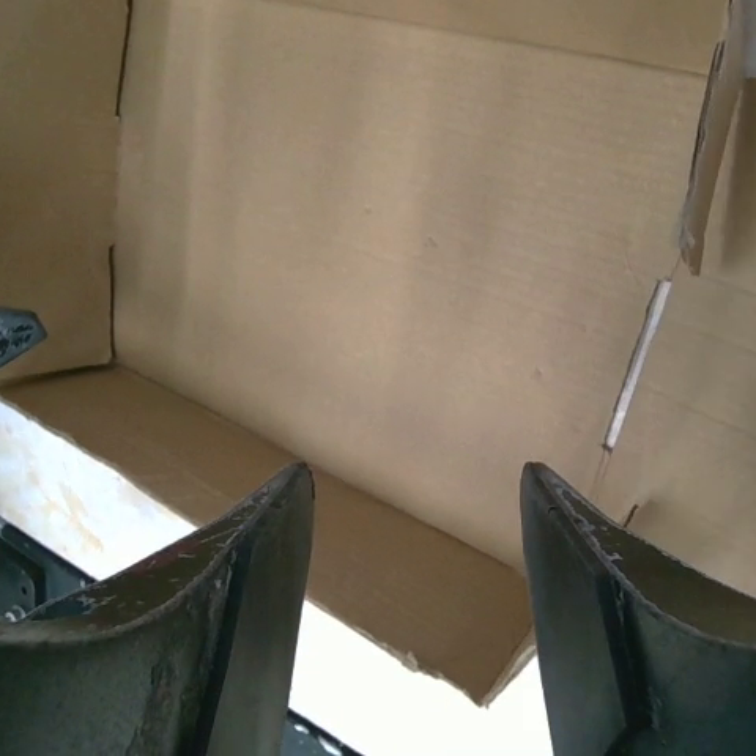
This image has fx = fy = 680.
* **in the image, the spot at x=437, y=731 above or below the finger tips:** below
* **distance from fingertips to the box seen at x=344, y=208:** 147mm
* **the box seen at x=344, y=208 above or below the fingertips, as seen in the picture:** above
